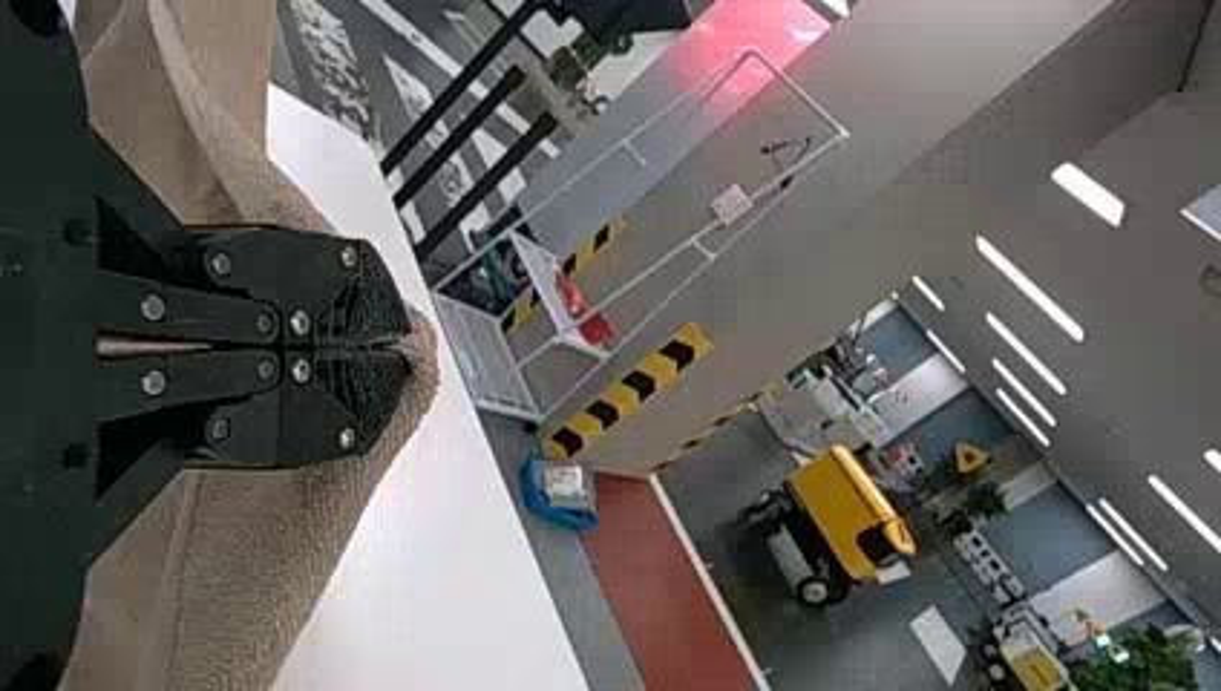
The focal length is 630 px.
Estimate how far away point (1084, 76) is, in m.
2.007
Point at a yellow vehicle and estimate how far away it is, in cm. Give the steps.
Pixel: (833, 525)
Endpoints: (794, 472), (865, 580)
Apparent size = √((865 − 794)² + (580 − 472)²) = 129 px
Physical size ≈ 73.5 cm
Depth = focal length × physical size ÷ apparent size = 630 × 73.5 ÷ 129 = 359.0 cm
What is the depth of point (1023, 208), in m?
4.473
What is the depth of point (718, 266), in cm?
224.8
